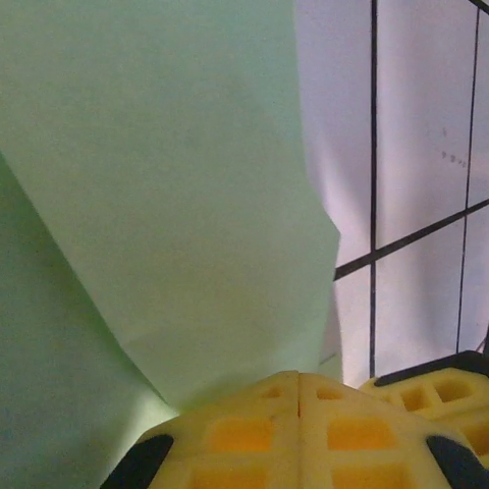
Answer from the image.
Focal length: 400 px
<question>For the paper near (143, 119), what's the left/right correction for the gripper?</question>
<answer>Roughly 2.7 cm to the left.</answer>
